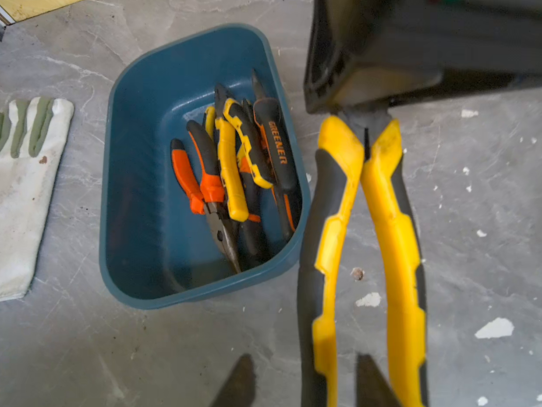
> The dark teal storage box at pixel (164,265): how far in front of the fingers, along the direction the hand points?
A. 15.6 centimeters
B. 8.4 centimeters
A.
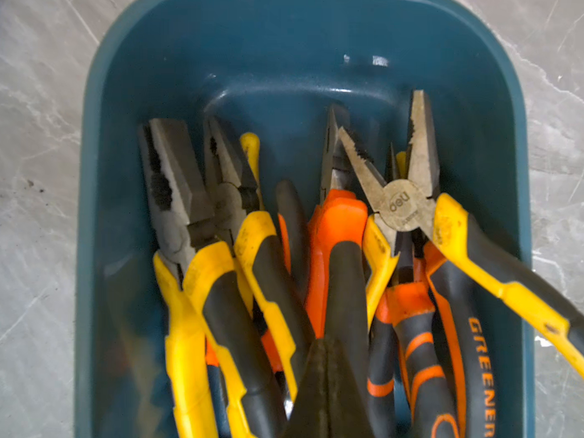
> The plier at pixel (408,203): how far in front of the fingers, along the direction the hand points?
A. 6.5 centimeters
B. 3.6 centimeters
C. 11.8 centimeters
B.
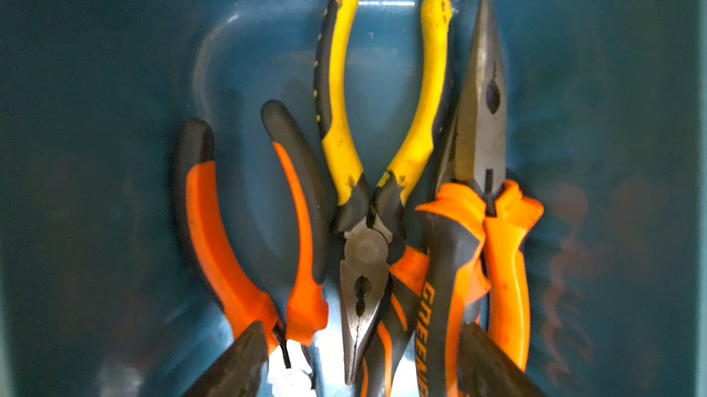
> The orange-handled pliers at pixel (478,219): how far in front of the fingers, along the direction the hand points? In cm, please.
1.8 centimeters.
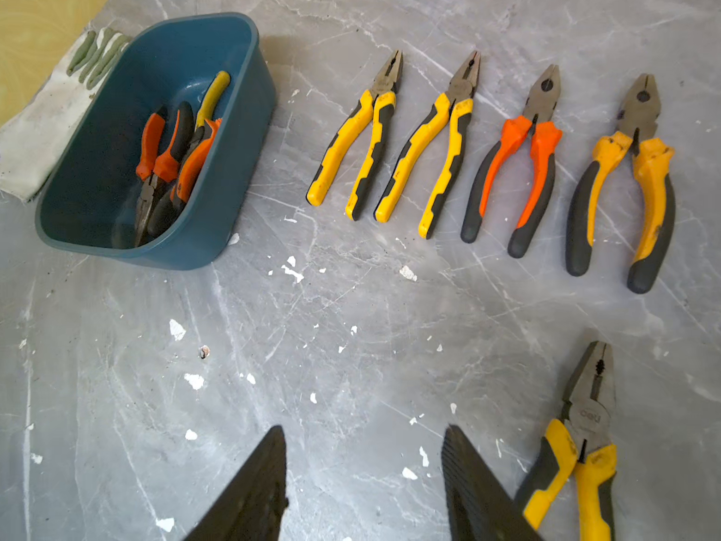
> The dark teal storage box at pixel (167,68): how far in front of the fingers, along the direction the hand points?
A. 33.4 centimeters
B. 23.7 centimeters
A.
